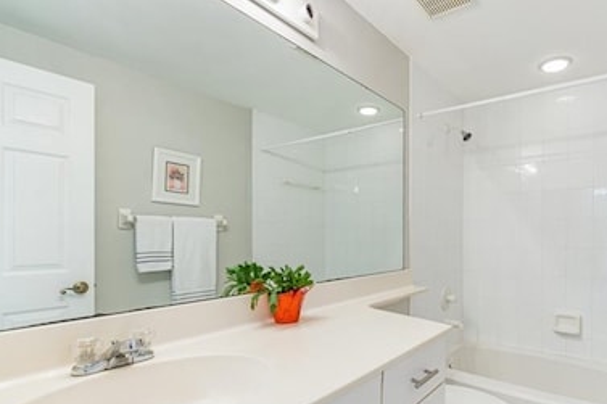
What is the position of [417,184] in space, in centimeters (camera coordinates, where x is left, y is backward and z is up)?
(-70, -197, 10)

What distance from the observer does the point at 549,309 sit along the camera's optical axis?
1.94 meters

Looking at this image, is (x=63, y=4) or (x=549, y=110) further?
(x=549, y=110)

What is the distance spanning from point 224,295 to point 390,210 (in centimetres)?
99

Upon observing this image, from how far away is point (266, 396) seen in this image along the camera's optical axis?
66 cm

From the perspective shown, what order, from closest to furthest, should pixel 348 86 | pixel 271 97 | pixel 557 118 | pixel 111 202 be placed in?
pixel 111 202 → pixel 271 97 → pixel 348 86 → pixel 557 118

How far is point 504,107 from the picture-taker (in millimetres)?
2294

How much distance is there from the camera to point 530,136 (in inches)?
85.2

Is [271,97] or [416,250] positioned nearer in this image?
[271,97]

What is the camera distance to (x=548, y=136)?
208 cm

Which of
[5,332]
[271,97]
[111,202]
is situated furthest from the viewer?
[271,97]

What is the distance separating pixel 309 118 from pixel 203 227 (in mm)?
632

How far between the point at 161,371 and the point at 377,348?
53 centimetres

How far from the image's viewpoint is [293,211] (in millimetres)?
1441

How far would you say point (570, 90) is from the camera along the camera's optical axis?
1.99m

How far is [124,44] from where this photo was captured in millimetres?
1097

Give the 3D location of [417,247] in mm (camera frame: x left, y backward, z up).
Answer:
(-693, -1926, -267)

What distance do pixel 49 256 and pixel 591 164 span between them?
8.47ft

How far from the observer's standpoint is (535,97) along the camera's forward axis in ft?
7.04

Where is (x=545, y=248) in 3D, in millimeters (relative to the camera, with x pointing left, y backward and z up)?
(-1644, -2015, -309)

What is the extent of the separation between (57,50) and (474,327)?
2.53m
